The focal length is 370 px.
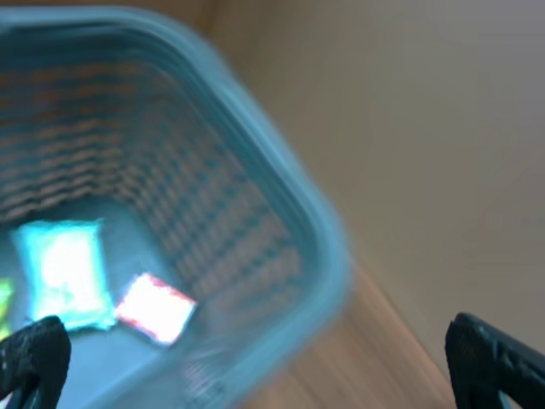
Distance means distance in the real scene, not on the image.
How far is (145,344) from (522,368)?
0.408 m

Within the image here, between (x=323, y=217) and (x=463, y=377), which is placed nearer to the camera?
(x=463, y=377)

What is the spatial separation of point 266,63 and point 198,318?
0.484 m

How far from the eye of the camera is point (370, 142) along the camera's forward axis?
0.596 meters

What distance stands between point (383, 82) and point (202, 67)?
34.3 centimetres

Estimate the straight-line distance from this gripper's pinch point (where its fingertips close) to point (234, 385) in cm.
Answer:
12.1

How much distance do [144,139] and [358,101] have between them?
0.348 m

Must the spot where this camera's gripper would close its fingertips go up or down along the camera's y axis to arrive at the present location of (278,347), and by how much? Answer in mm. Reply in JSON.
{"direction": "down", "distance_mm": 52}

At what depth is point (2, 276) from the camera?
380 millimetres

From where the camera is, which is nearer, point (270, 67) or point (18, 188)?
point (18, 188)

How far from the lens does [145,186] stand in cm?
44.4

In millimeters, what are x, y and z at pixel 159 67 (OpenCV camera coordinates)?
(-96, -116, 310)

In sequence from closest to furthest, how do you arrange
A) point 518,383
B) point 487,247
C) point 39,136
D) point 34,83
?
1. point 518,383
2. point 34,83
3. point 39,136
4. point 487,247

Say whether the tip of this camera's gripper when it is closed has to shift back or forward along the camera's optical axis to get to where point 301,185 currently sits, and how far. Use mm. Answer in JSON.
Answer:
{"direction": "forward", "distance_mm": 206}

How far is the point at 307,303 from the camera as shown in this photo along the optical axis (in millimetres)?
252

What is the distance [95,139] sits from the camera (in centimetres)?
38.0

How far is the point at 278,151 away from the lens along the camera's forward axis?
11.91 inches

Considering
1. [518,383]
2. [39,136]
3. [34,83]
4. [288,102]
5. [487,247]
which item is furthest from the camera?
[288,102]

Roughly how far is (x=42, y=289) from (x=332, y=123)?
0.486m

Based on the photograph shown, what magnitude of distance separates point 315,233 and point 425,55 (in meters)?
0.348

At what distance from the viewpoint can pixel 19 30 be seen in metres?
0.240

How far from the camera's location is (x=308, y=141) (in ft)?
2.253

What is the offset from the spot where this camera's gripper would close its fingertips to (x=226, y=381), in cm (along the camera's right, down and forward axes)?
(-2.0, 6.1, 10.1)

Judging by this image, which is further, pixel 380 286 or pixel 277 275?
pixel 380 286

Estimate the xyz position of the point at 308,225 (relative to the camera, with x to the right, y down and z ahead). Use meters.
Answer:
(0.028, 0.017, 0.296)

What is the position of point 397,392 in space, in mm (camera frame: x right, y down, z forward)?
(198, 297, 583)

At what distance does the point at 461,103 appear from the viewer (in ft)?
1.594
